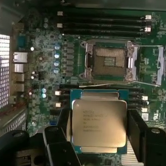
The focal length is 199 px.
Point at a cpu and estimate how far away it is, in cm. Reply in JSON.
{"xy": [98, 120], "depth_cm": 13.6}
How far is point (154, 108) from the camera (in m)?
0.35
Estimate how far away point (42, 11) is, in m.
0.35
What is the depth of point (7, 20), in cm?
27.1
